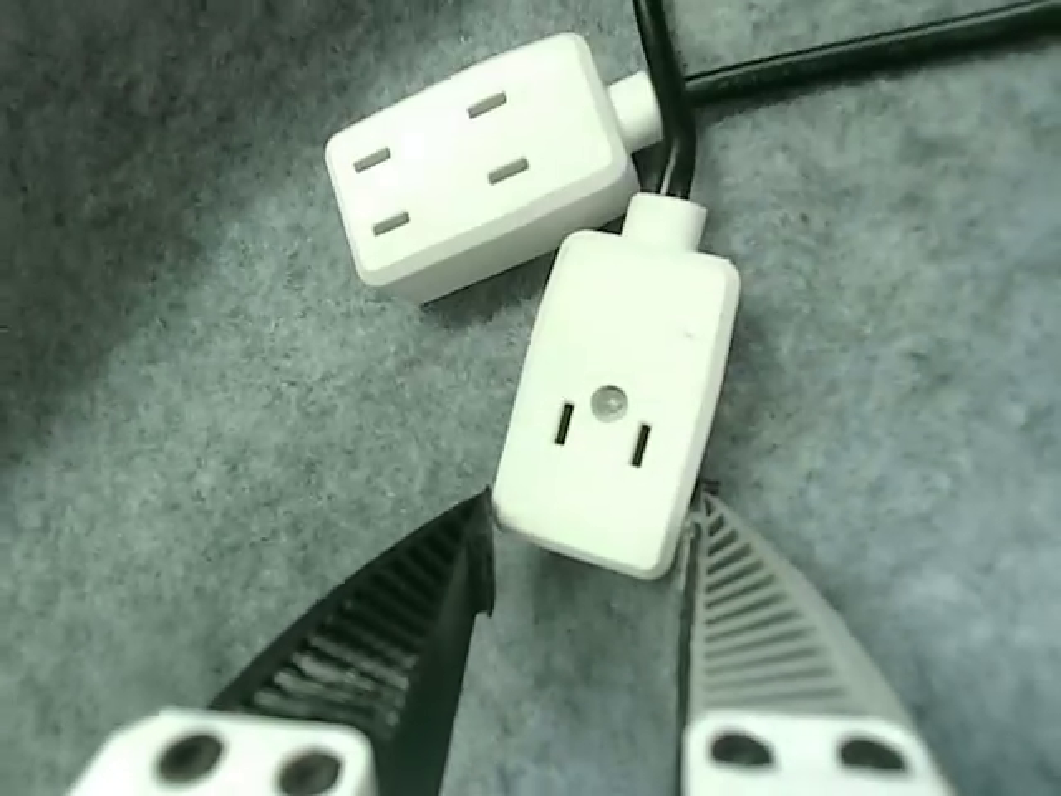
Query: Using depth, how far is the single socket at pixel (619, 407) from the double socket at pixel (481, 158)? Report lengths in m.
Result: 0.044
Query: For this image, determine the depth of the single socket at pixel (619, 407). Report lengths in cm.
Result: 11.1
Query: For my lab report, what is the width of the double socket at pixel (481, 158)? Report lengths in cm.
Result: 3.1
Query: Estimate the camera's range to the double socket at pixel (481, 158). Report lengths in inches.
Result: 4.6
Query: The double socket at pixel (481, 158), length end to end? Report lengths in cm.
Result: 5.3
